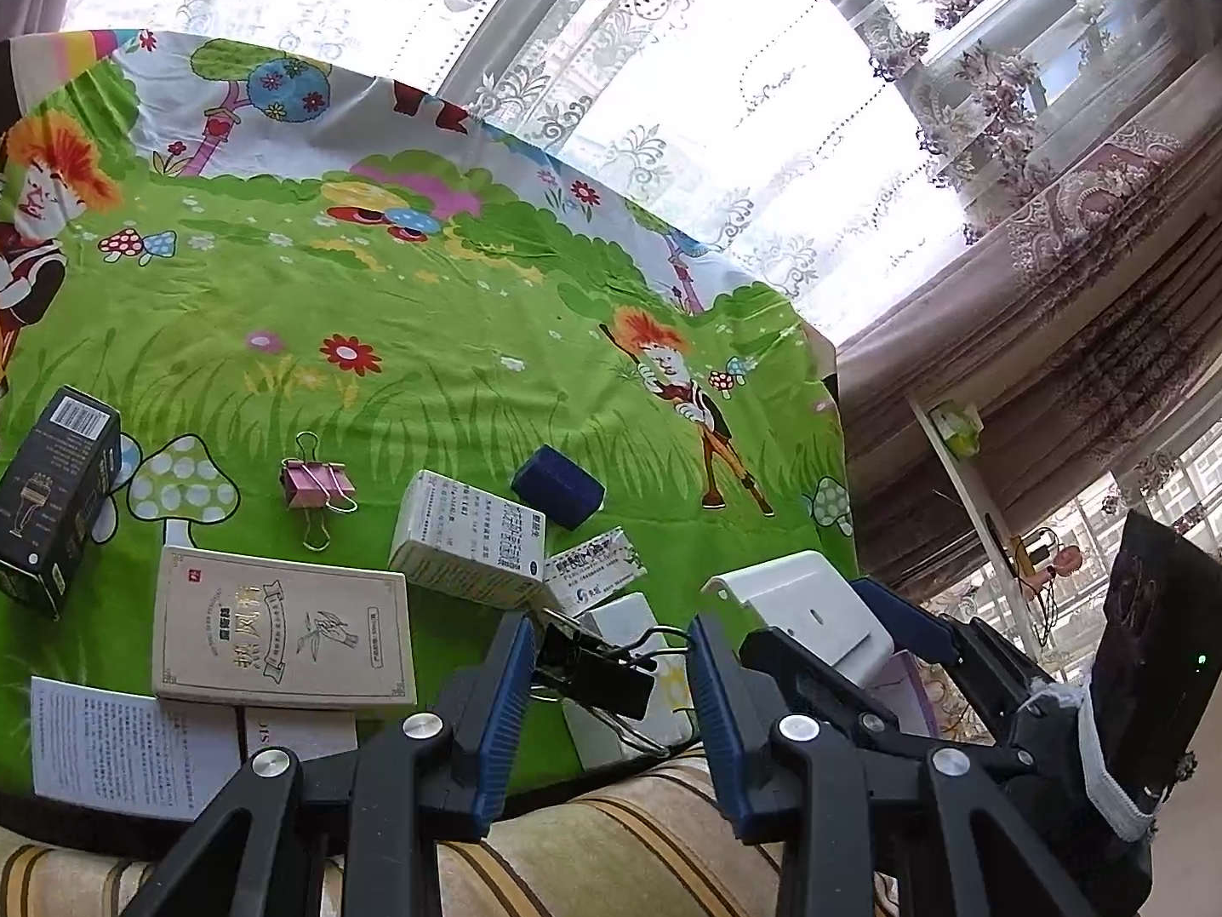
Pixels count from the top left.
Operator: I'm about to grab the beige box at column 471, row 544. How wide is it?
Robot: ~2.8 inches
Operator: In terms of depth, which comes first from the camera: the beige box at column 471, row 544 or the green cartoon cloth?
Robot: The beige box
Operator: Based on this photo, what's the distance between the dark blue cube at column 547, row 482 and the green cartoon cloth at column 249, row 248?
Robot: ~10.9 inches
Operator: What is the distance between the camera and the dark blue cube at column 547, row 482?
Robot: ~12.1 inches
